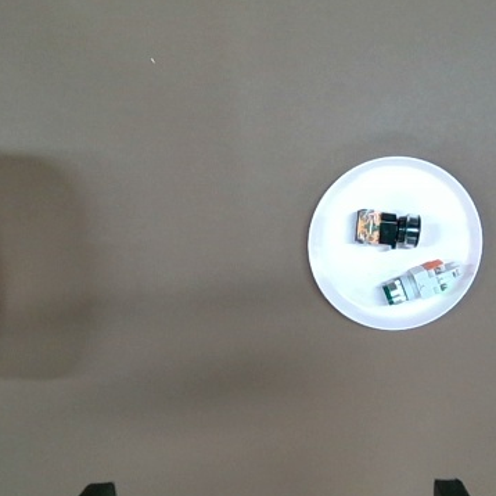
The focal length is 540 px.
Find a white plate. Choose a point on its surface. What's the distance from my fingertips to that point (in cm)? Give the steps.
Where the fingertips would meet: pixel (275, 491), depth ≈ 16.4 cm
White plate: pixel (401, 186), depth ≈ 56.7 cm
Forward = object depth − fingertip depth = 56.7 − 16.4 = 40.3 cm
Right of the fingertips ≈ 10.6 cm
Down from the fingertips ≈ -17.6 cm
Total distance = √(forward² + right² + down²) = √(40.3² + 10.6² + (-17.6)²) = 45.2 cm
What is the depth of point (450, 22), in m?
0.543
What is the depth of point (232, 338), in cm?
61.1
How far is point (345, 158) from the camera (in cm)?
57.2
